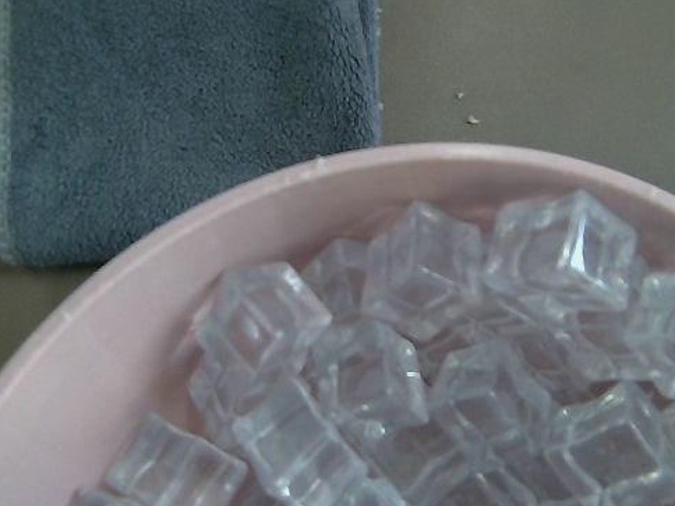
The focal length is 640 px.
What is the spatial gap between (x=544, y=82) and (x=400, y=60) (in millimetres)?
55

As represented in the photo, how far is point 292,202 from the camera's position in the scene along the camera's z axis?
0.457ft

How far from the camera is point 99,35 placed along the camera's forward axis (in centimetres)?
21.8

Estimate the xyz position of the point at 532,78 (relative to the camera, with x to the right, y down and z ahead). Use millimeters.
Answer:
(73, -66, 239)

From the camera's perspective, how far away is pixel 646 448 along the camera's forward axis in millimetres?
148

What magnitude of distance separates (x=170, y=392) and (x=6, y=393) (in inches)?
1.79

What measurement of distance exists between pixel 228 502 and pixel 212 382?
29 mm

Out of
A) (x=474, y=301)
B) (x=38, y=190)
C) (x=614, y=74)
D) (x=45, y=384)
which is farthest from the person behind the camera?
(x=614, y=74)

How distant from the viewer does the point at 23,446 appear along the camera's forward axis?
13.5 cm

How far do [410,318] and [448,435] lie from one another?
0.030 meters

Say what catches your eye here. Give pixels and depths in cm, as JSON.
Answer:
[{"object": "grey cloth", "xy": [180, 75], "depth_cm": 21.8}]

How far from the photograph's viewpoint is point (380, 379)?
0.526ft

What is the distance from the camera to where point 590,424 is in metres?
0.151

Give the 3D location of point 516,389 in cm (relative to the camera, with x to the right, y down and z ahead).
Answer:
(4.4, 3.3, 15.6)

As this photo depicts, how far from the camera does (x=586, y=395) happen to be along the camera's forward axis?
0.501ft

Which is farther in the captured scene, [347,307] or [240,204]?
[347,307]

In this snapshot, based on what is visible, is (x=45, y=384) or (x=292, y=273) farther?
(x=292, y=273)

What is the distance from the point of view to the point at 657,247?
140 millimetres
